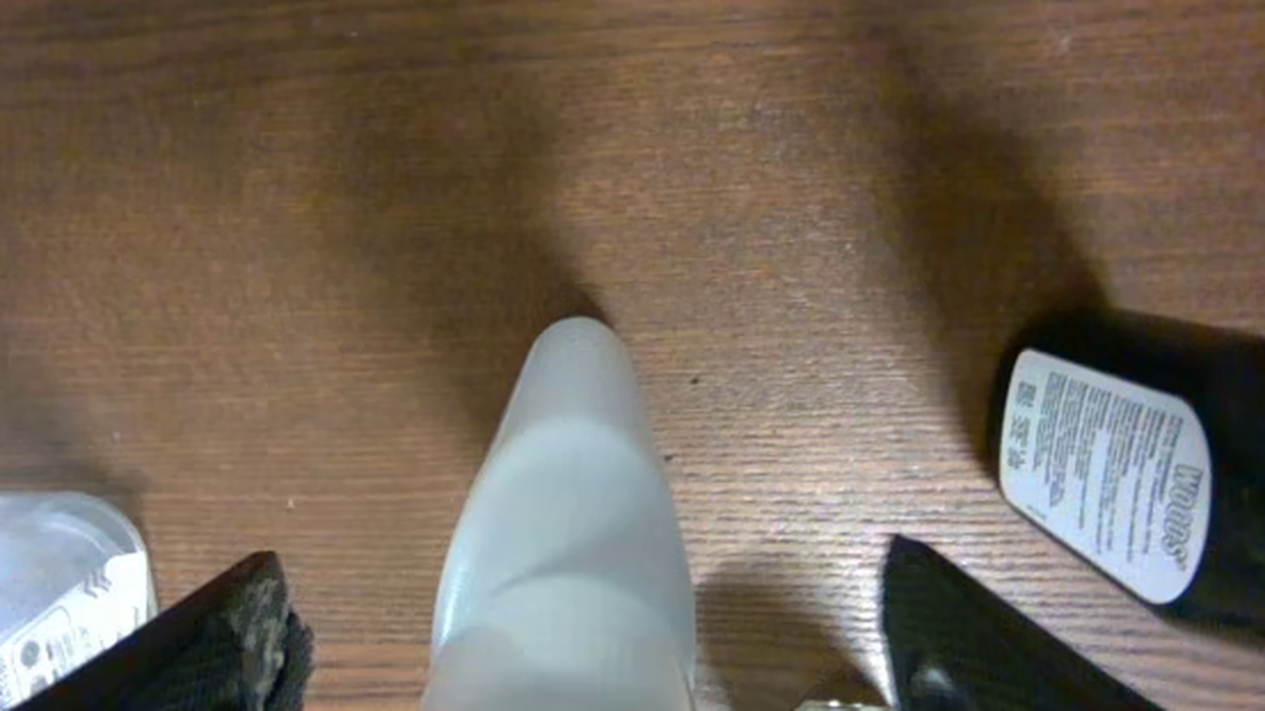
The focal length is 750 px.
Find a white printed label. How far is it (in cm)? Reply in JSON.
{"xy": [1106, 453], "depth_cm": 13.4}
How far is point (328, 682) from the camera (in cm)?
19.6
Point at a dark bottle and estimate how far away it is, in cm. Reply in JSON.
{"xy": [1142, 401], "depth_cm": 12.7}
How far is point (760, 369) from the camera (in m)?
0.178
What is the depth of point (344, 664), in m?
0.195
